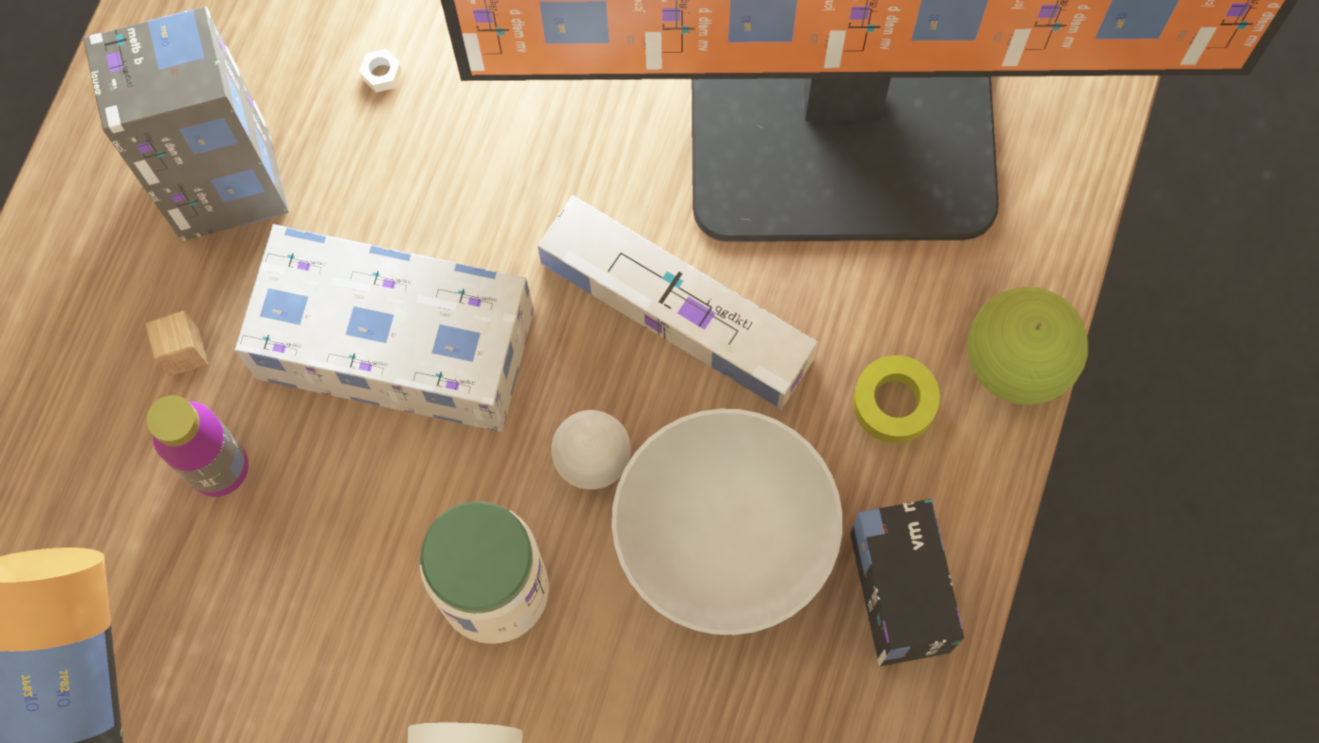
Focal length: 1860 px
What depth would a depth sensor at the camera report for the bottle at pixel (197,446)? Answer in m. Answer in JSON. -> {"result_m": 1.19}
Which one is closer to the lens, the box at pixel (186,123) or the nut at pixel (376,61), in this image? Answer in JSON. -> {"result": "box"}
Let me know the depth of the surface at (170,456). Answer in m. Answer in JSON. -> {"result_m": 1.20}
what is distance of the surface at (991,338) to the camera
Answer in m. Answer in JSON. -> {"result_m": 1.25}
